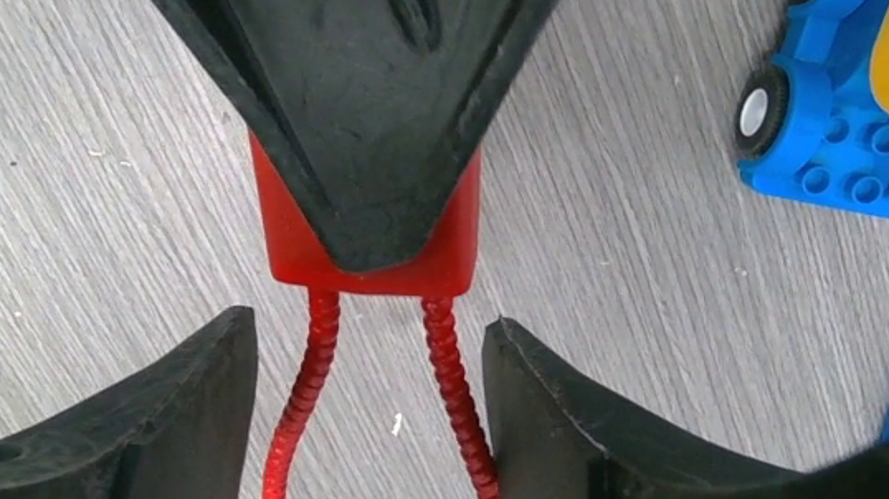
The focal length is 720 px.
Teleop check — nudging the hand 6 inches forward, would it still be short of the blue toy car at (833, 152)? -> Nope
To grab the blue toy car, do I steer left or right? Tell me briefly. -> Looks like right.
